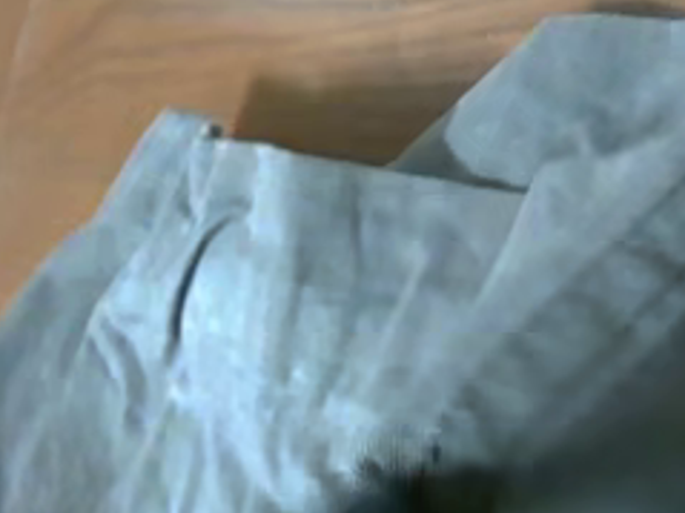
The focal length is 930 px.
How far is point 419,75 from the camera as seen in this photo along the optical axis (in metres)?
0.232

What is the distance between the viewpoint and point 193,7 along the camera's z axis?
16.52 inches

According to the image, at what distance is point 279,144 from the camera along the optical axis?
0.301 metres

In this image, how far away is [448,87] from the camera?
0.218 metres

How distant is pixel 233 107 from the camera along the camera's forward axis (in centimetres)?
34.5

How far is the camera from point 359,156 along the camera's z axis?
0.253 m

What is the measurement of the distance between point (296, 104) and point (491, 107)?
4.55 inches

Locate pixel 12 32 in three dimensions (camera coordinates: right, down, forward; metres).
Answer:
(-0.248, -0.174, 0.768)

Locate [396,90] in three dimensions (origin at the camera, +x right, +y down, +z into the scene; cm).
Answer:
(1.5, -4.3, 24.2)

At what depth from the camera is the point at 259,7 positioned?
1.134 feet

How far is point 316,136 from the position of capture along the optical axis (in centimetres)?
27.8

